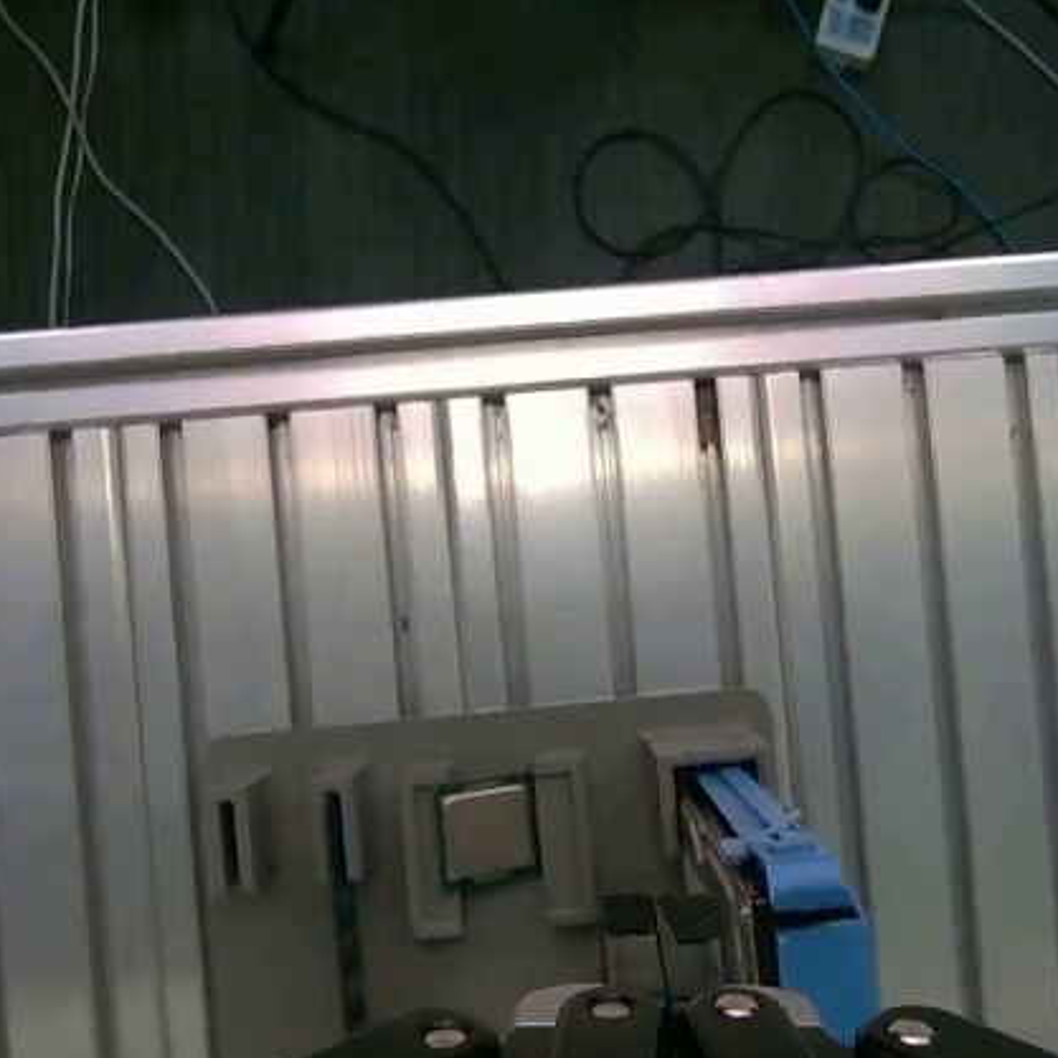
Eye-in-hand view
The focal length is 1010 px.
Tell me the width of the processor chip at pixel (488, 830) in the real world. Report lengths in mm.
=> My estimate is 31 millimeters.
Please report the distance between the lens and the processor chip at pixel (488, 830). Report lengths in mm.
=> Approximately 354 millimeters.
